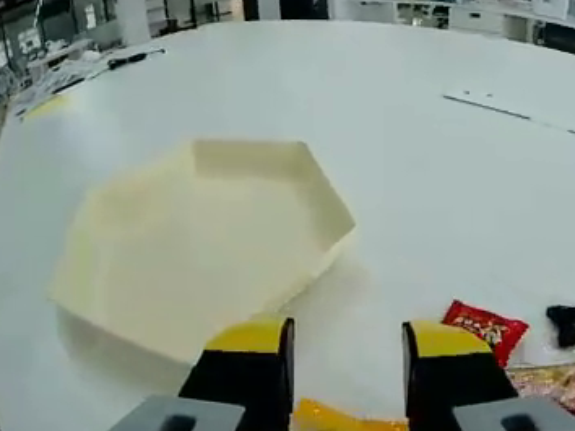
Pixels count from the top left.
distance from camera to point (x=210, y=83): 59.4 centimetres
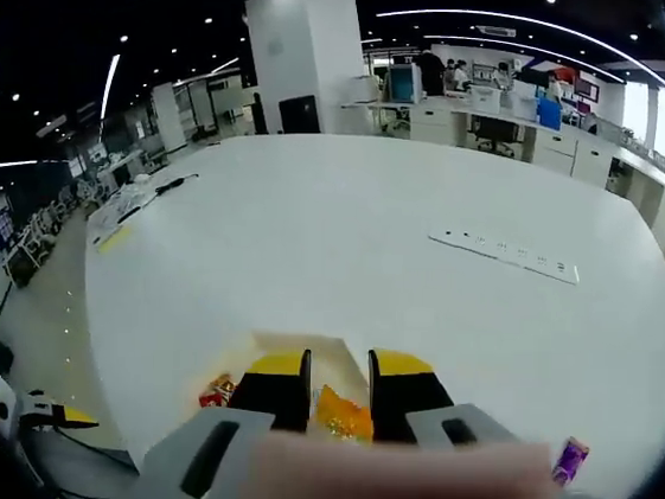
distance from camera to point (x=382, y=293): 34.1 centimetres
